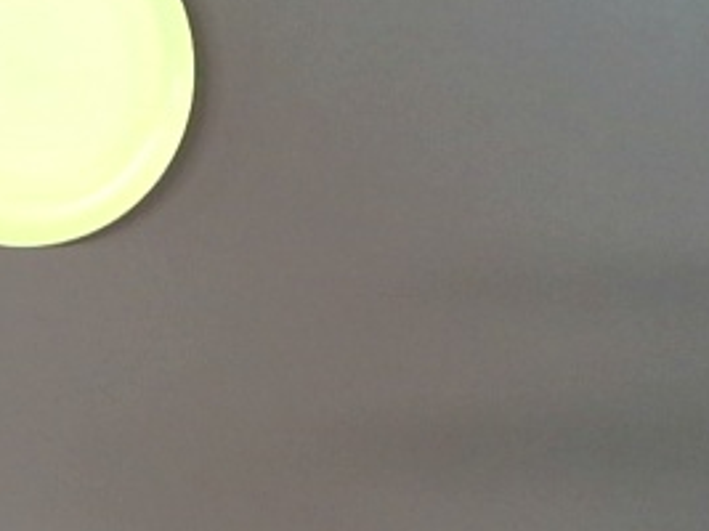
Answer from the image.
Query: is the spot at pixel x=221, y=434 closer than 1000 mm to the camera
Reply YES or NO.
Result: YES
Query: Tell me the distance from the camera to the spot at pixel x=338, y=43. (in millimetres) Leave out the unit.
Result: 559
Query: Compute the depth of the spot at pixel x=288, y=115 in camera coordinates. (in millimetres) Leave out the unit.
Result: 565
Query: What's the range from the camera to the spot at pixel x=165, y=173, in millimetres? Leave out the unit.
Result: 561
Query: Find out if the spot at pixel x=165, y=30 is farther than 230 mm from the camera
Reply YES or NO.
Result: YES
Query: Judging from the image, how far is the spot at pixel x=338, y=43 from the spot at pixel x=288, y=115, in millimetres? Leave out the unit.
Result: 45
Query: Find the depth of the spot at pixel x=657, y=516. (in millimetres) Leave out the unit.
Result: 660
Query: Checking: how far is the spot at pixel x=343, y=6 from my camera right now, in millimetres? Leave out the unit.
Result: 555
